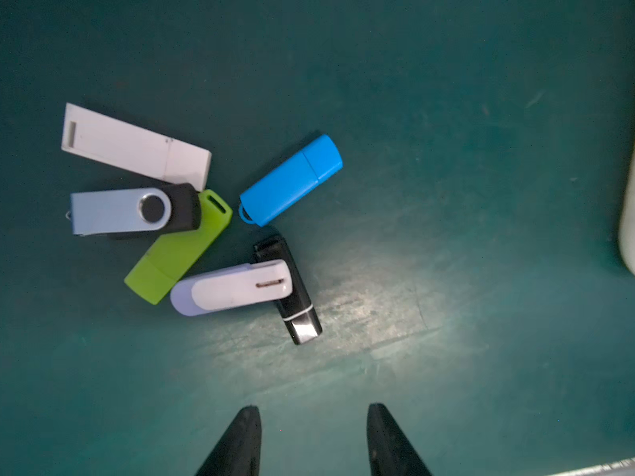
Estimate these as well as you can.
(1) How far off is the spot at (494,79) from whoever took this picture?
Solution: 143 mm
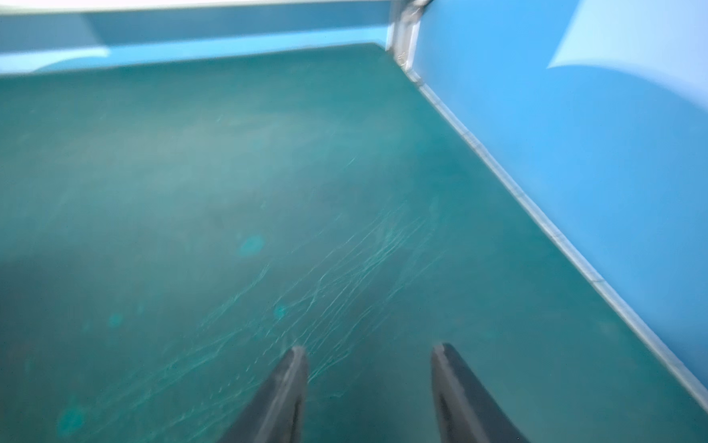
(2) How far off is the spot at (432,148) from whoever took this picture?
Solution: 296 mm
